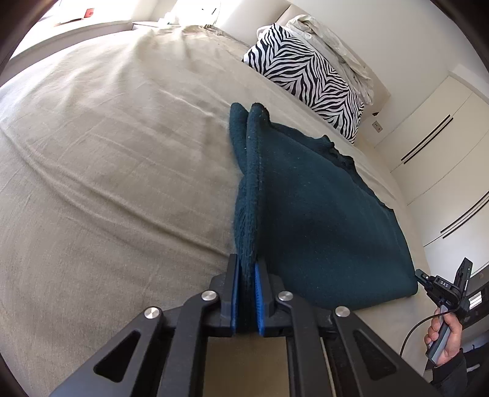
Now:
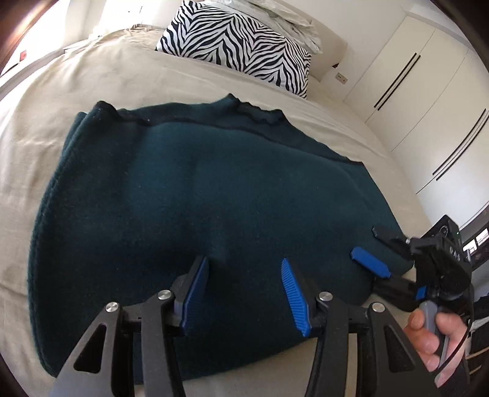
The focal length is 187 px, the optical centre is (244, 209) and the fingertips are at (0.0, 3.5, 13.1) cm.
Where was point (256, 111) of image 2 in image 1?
[338, 154]
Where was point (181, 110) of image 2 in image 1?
[302, 137]
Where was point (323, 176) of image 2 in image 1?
[376, 212]
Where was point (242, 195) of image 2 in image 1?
[349, 211]
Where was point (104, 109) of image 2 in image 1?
[264, 112]
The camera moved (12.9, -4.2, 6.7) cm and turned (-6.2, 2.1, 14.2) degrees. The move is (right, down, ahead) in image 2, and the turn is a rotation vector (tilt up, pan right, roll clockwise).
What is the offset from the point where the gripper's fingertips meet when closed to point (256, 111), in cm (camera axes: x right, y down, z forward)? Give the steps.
In image 1: (338, 154)
Lens distortion: too large to triangulate
Depth ≈ 26.4 cm
Right of the camera ≈ 2.0 cm
Down from the camera ≈ -15.3 cm
From the fingertips = (right, down, depth) − fingertips = (2.0, -15.3, 26.4) − (0.0, 3.5, 13.1) = (2.0, -18.8, 13.3) cm
Would the fingertips close on that exact spot? no
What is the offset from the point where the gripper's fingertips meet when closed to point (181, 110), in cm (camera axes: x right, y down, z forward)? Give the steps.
In image 1: (302, 137)
Lens distortion: too large to triangulate
Depth ≈ 20.2 cm
Right of the camera ≈ -7.8 cm
Down from the camera ≈ -12.4 cm
From the fingertips = (right, down, depth) − fingertips = (-7.8, -12.4, 20.2) − (0.0, 3.5, 13.1) = (-7.8, -15.9, 7.1) cm
Would the fingertips close on that exact spot? no
